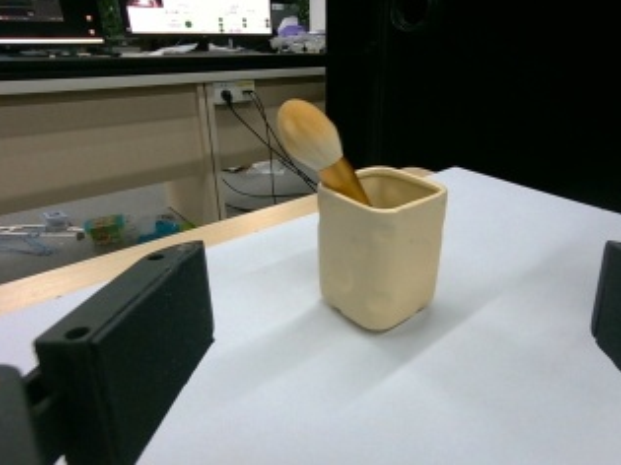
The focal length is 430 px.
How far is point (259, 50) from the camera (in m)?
1.939
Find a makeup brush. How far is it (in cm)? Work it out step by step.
Pixel: (308, 134)
Edges: (280, 107), (364, 190)
Span in pixels = √((364 - 280)² + (190 - 107)²) = 118 px
True span ≈ 8.7 cm
Depth = focal length × true span / span in pixels = 430 × 8.7 / 118 = 31.7 cm
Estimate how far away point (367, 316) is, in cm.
32.8
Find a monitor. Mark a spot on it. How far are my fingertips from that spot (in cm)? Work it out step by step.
Where the fingertips would meet: at (405, 257), depth ≈ 11.4 cm
Monitor: at (196, 16), depth ≈ 179.1 cm
Forward = object depth - fingertip depth = 179.1 - 11.4 = 167.7 cm
Right of the fingertips ≈ -73.7 cm
Down from the fingertips ≈ -90.2 cm
Straight-line distance = √(forward² + right² + down²) = √(167.7² + (-73.7)² + (-90.2)²) = 204.2 cm
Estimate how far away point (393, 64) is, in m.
1.407
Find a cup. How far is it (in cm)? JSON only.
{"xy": [379, 243], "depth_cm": 29.9}
